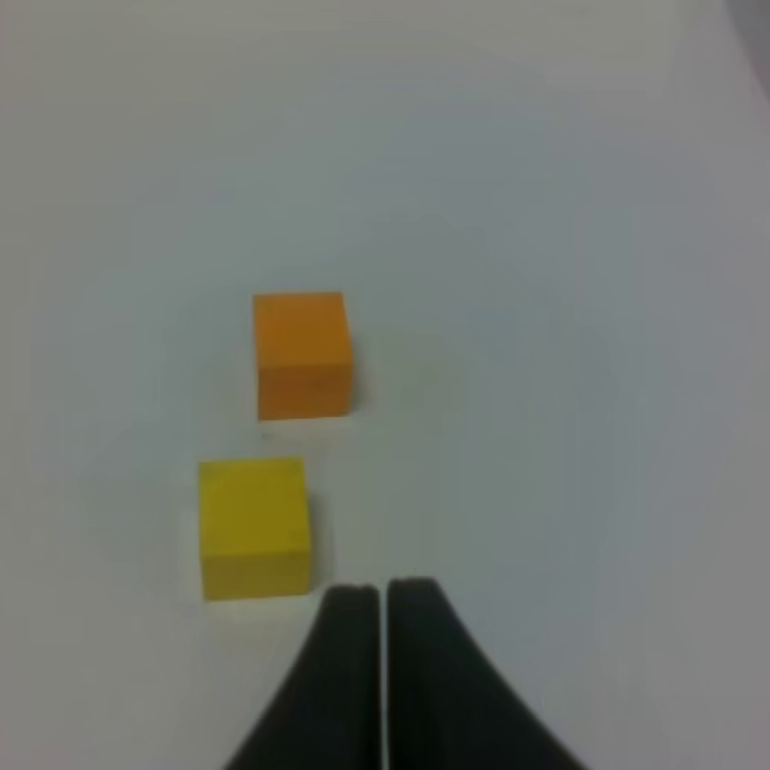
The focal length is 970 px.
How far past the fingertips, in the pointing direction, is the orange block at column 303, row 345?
28.8 centimetres.
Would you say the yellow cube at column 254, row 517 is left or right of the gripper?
The yellow cube at column 254, row 517? left.
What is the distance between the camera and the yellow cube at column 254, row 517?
Estimated at 36.0 centimetres.
